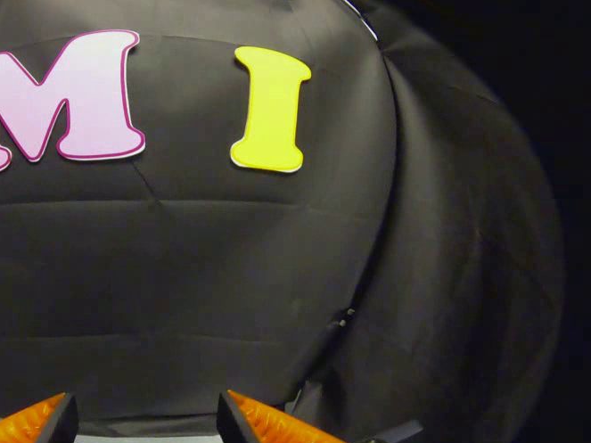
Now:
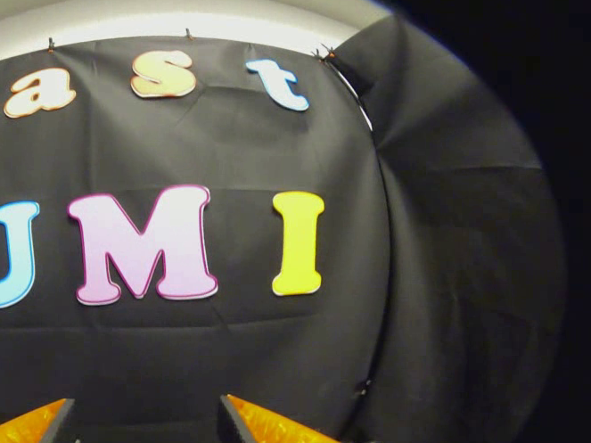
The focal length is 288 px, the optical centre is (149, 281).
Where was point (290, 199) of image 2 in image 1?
[261, 55]
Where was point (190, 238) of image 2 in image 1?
[106, 84]
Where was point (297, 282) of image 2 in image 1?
[267, 155]
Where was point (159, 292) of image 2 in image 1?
[61, 153]
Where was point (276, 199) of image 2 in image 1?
[241, 51]
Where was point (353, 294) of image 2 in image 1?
[346, 190]
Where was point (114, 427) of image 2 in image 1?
[20, 341]
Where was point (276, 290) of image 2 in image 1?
[236, 158]
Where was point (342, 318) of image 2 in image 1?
[328, 219]
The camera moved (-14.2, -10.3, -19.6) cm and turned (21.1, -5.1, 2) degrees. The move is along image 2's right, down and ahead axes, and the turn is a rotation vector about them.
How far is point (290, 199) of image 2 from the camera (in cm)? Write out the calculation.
Same point in image 1: (261, 55)
Lens distortion: too large to triangulate
Estimated depth ≈ 66.8 cm
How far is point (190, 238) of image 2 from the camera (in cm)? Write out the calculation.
Same point in image 1: (106, 84)
Lens distortion: too large to triangulate
Estimated depth ≈ 68.8 cm
